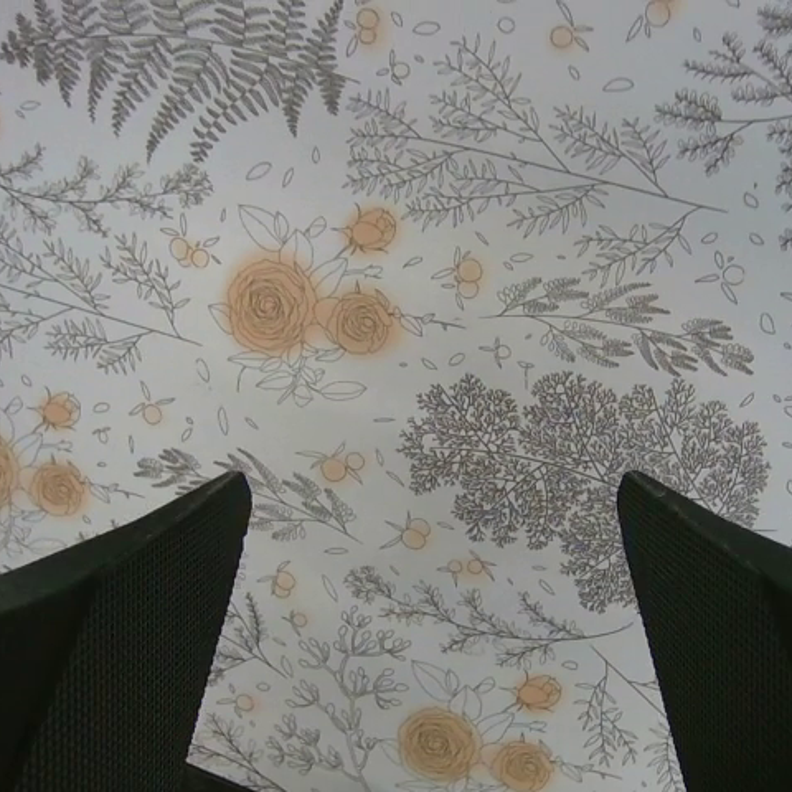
end effector to the fabric at (x=434, y=268) axial (cm) = 14
